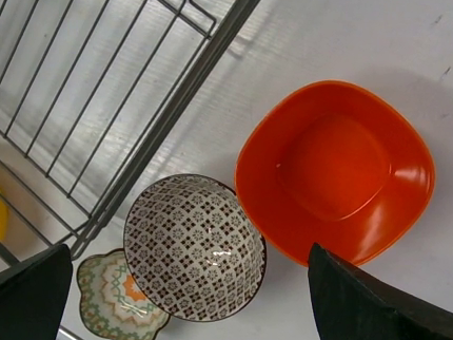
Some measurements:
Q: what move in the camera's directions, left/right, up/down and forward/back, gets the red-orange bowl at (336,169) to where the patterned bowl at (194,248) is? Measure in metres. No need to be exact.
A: left 0.11 meters, then down 0.06 meters, then forward 0.02 meters
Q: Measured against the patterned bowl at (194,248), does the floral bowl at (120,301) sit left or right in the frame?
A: left
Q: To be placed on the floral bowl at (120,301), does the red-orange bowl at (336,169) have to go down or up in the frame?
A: down
